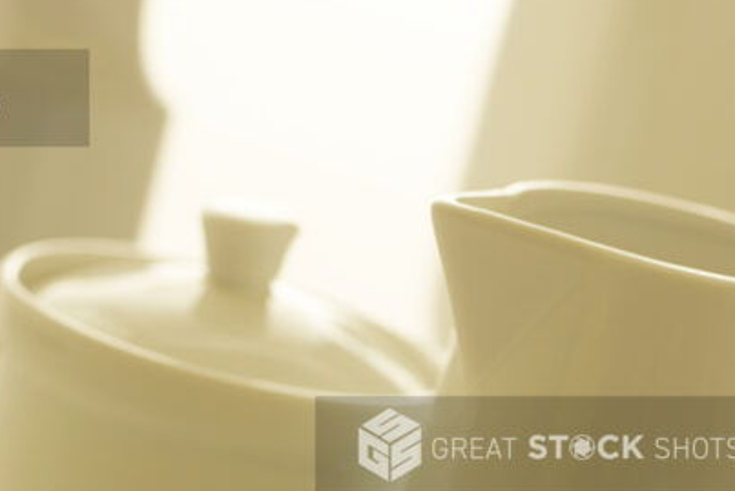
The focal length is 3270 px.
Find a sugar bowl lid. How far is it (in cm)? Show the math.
Location: (228, 311)
Edge pixels: (50, 274), (416, 356)
Size in pixels = √((416 − 50)² + (356 − 274)²) = 375 px
Physical size ≈ 6.9 cm
Distance = focal length × physical size / size in pixels = 3270 × 6.9 / 375 = 60.2 cm
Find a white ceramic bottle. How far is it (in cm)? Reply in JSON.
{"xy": [20, 188], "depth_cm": 71.4}
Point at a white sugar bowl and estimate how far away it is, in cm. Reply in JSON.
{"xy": [175, 466], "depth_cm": 57.6}
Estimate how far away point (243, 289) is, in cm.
60.3
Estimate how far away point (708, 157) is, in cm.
75.1
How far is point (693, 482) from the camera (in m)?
0.535
